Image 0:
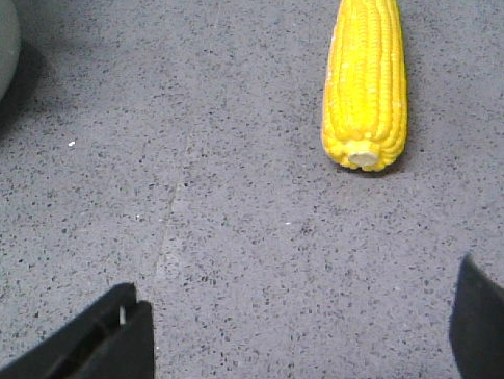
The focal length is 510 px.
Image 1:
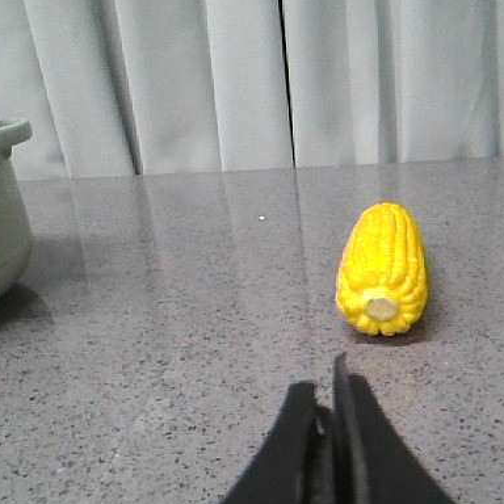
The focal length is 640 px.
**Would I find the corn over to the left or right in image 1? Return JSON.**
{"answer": "right"}

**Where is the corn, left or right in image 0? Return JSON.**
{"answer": "right"}

